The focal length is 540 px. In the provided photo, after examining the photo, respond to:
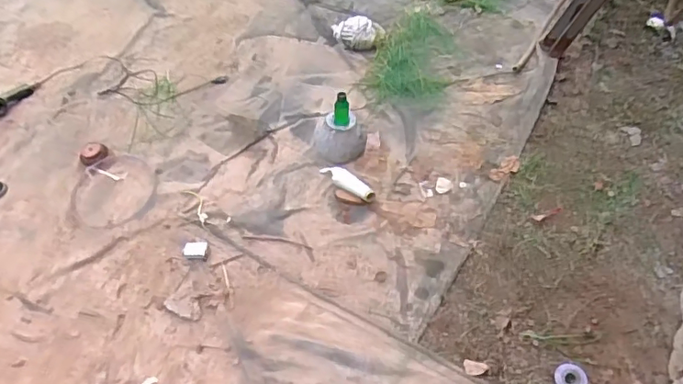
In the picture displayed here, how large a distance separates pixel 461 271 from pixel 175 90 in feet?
3.438

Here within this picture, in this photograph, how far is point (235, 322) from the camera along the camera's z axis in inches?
51.35

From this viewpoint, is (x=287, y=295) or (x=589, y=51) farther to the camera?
(x=589, y=51)

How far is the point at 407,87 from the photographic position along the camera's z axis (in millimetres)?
1733

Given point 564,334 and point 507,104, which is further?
point 507,104

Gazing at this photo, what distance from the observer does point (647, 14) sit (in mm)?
1909

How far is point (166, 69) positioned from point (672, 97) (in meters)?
1.616

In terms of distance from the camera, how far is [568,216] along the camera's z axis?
4.780ft

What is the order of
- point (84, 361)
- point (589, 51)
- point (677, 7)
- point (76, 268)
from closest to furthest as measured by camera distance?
point (84, 361) < point (76, 268) < point (677, 7) < point (589, 51)

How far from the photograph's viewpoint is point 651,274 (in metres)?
1.359

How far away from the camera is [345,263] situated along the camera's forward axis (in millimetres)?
1400

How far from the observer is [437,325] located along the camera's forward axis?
1.294 meters

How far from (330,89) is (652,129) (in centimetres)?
97.8

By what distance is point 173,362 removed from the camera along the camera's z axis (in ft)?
4.116

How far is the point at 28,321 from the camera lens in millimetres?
1293

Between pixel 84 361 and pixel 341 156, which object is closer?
pixel 84 361

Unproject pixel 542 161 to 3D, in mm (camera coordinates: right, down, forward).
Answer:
(574, -88, 1549)

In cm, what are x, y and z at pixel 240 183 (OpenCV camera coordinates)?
(-28.4, -2.5, 153.0)

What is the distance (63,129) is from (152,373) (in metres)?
0.817

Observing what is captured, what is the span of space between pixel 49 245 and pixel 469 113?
126.6cm

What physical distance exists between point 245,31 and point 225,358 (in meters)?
1.132

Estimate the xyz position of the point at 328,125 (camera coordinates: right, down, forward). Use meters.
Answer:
(-0.037, -0.186, 1.514)

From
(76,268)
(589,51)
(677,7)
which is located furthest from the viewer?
(589,51)
